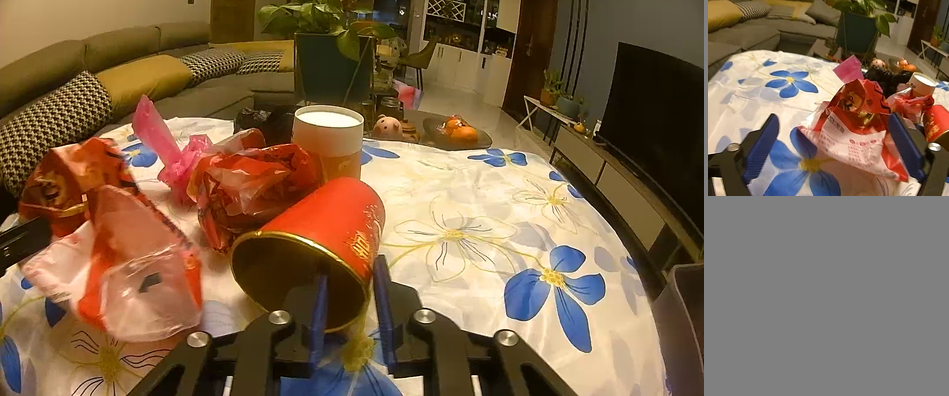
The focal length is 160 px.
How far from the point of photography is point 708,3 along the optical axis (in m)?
0.948

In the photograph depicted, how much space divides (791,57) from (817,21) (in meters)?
1.650

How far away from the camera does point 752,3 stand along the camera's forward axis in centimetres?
155.4

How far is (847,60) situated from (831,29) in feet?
5.392

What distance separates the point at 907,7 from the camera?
3731 mm

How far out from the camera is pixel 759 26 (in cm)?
132.5

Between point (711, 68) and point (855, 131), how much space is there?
753mm

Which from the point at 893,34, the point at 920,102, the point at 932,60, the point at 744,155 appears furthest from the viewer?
the point at 893,34

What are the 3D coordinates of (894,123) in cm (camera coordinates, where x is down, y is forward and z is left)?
(1.9, 10.3, -4.5)

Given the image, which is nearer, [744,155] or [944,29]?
[744,155]

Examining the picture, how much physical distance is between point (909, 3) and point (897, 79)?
481.9 centimetres

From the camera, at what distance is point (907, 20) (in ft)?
12.370

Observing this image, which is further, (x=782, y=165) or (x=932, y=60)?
(x=932, y=60)

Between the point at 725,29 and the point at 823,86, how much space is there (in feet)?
4.473

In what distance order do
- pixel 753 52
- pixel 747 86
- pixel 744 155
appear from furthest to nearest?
pixel 753 52 → pixel 747 86 → pixel 744 155

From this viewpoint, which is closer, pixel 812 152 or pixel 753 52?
pixel 812 152

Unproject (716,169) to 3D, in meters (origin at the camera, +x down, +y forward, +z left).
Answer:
(0.039, 0.060, 0.056)

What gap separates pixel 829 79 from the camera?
1.107 feet

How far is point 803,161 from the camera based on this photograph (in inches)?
6.45

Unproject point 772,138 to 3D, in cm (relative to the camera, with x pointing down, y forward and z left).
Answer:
(2.8, 10.1, 3.8)

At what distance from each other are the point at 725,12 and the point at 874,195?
1.607m

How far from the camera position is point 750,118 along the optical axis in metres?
0.192

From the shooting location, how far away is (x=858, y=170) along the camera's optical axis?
0.563 feet
